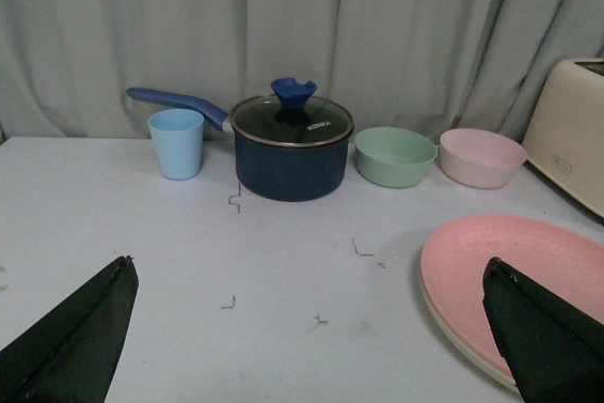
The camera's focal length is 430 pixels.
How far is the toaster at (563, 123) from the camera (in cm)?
61.3
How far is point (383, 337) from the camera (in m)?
0.388
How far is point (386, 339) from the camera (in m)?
0.386
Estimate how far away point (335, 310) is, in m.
0.415
